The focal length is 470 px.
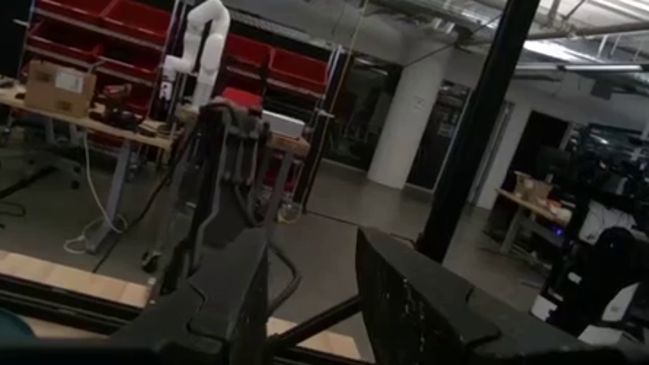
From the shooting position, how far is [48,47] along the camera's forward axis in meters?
3.942

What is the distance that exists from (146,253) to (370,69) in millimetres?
3591

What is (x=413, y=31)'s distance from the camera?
5.568 metres

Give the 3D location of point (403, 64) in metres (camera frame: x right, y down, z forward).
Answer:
(0.917, -1.395, 5.643)

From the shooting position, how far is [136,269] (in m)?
2.764

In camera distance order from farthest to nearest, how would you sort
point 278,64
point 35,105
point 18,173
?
point 278,64 > point 18,173 > point 35,105

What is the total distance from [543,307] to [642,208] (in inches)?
43.73

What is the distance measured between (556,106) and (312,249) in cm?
351.7

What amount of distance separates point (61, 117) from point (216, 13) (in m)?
1.072

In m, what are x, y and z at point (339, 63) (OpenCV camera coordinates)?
(0.151, -1.297, 5.121)

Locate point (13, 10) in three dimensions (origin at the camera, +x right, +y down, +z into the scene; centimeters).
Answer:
(-282.3, -156.3, 394.5)

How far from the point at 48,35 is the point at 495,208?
5.254 m

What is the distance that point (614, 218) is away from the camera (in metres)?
3.789

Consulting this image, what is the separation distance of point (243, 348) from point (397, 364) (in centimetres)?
2.9

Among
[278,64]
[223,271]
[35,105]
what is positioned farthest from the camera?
[278,64]

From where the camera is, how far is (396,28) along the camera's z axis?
552.0 centimetres

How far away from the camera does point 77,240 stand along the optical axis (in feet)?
9.436

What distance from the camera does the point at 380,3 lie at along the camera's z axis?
5.356 meters

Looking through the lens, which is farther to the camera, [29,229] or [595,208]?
[595,208]

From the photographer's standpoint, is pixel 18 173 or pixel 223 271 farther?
pixel 18 173

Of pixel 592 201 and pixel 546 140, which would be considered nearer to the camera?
pixel 592 201

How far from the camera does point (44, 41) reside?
391.3 cm

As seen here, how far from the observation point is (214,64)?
8.498ft
